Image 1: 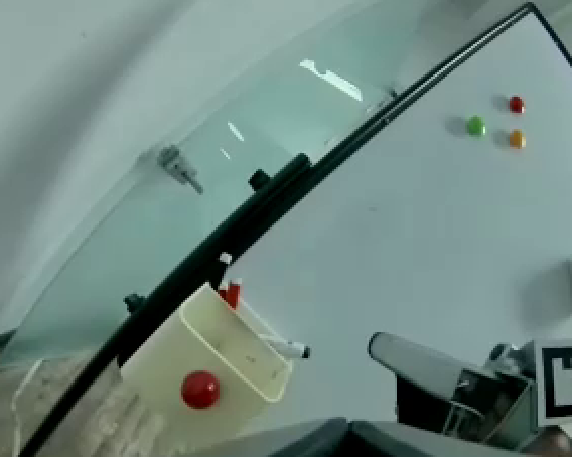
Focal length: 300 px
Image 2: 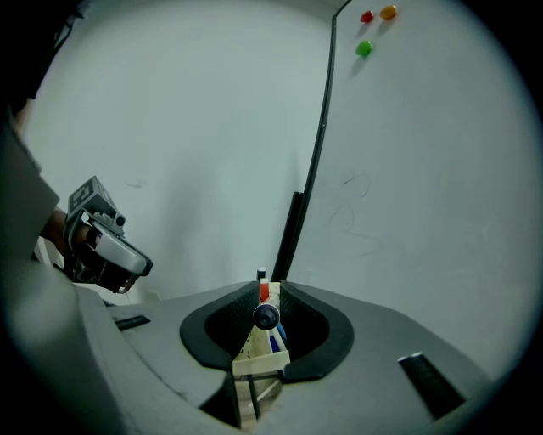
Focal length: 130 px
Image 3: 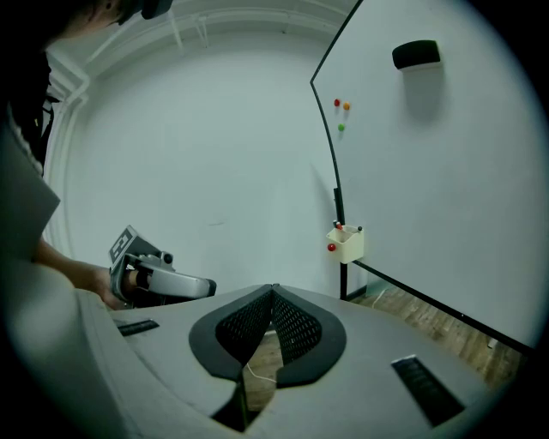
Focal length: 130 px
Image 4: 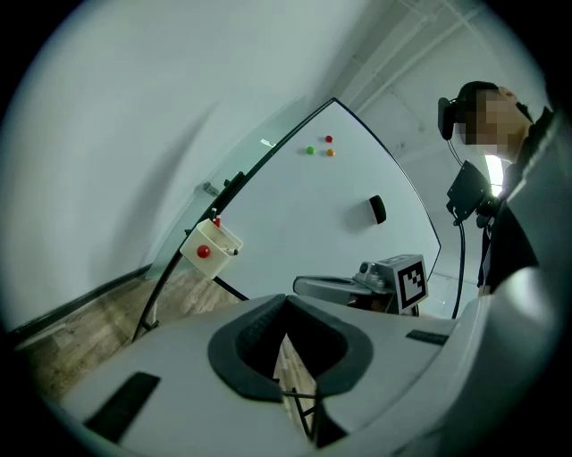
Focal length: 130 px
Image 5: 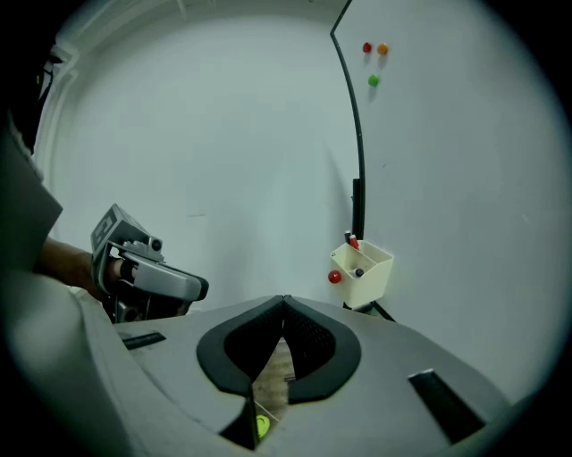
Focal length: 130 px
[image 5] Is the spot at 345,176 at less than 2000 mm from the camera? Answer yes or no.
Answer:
yes
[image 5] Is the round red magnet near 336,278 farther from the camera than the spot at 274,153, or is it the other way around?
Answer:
the spot at 274,153
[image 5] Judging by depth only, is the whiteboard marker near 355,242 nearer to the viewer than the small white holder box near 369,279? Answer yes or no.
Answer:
no
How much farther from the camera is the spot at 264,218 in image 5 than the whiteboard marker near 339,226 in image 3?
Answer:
205 mm
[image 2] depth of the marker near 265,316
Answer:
84 mm
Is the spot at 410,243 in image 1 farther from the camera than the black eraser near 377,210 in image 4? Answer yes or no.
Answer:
no
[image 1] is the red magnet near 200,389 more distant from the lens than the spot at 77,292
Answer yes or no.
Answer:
no
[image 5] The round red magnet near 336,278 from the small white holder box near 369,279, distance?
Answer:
68 mm
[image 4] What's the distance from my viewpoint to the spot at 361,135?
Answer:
455 mm
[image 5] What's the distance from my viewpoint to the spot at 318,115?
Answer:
620 mm
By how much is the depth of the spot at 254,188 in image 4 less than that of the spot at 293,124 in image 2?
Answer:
146 mm
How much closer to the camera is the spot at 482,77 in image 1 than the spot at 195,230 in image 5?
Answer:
247 mm
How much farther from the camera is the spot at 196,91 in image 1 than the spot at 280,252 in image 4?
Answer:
420 mm
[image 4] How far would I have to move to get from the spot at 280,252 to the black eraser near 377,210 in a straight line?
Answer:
383 mm
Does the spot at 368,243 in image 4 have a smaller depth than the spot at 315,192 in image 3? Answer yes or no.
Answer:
yes
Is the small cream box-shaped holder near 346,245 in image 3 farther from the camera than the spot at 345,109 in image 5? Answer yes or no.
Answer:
no
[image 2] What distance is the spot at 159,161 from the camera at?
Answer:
420 mm
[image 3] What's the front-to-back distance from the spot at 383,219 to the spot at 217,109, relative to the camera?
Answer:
422 mm
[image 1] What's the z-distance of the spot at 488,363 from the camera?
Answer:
216 mm
